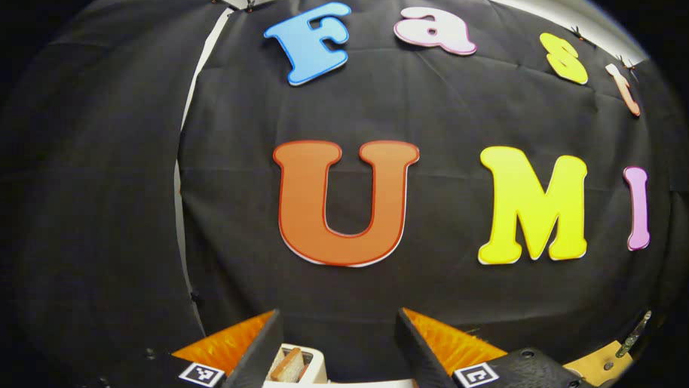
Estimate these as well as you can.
Let me know the depth of the spot at (259, 311).
20 inches
Let me know the depth of the spot at (157, 221).
18 inches
Let me know the depth of the spot at (375, 261).
19 inches
Let me know the depth of the spot at (439, 123).
19 inches
Let me know the depth of the spot at (304, 187).
20 inches
Let me know the depth of the spot at (256, 75).
22 inches
